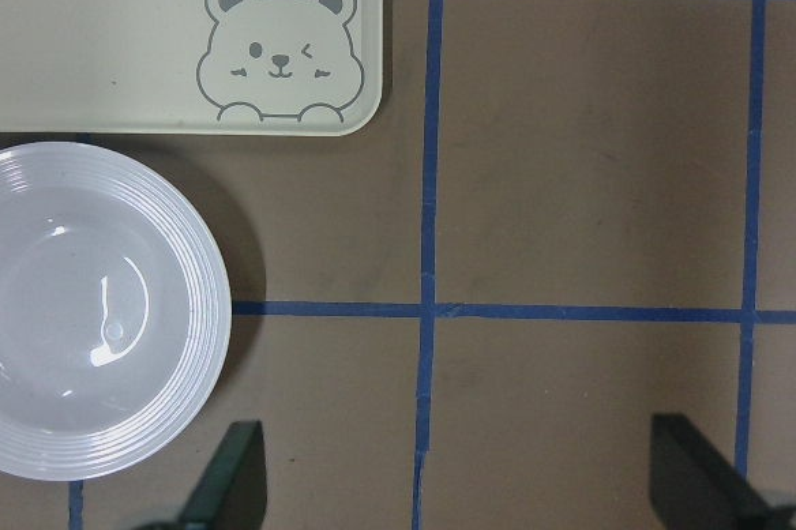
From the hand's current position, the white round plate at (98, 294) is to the left.
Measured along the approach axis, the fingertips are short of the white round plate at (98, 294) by 11.0 inches.
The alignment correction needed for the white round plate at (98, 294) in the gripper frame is 8.9 inches left and 1.5 inches down.
